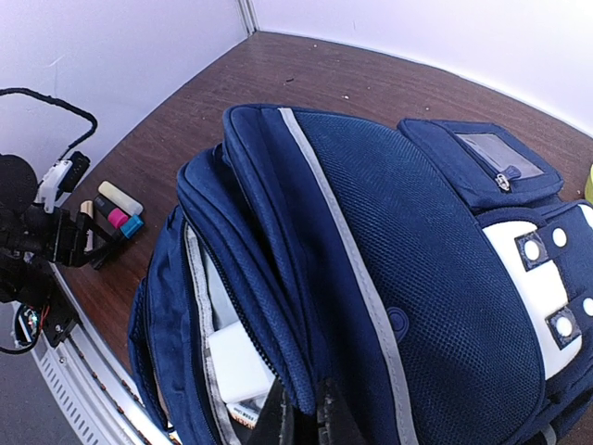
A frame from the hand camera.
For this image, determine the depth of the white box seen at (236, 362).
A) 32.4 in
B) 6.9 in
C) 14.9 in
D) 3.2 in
B
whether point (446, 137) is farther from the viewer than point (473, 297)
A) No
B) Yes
B
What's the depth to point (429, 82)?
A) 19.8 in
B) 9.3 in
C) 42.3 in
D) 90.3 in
A
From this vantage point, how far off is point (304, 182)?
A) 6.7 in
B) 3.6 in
A
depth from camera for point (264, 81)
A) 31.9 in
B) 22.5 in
B
